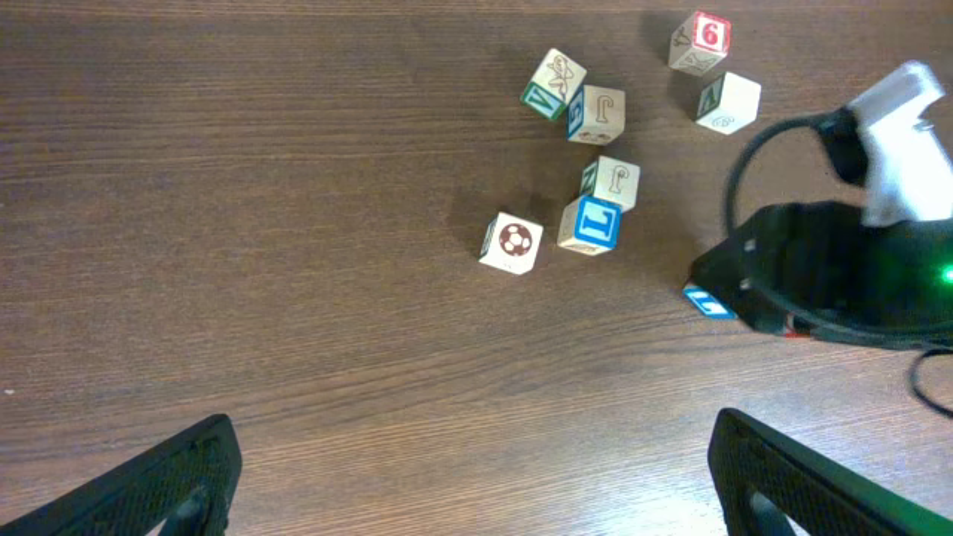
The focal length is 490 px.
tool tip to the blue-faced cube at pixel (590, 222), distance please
~0.244 metres
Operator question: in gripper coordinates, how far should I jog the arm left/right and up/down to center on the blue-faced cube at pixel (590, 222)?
right: 0.074 metres, down: 0.040 metres
